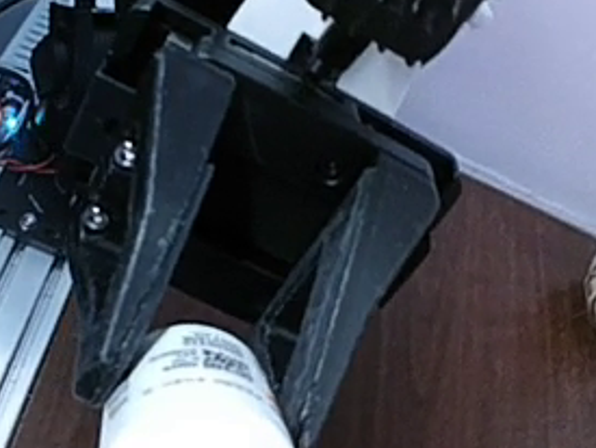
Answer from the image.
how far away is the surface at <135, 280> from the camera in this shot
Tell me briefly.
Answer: It's about 0.130 m away.
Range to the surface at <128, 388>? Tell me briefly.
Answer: Somewhere near 0.118 m.
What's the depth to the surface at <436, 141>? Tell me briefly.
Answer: Depth: 0.779 m.
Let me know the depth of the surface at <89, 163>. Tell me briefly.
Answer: Around 0.194 m.
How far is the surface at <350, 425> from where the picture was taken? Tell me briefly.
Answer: Approximately 0.517 m.
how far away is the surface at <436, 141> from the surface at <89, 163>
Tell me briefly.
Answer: Best guess: 0.624 m.
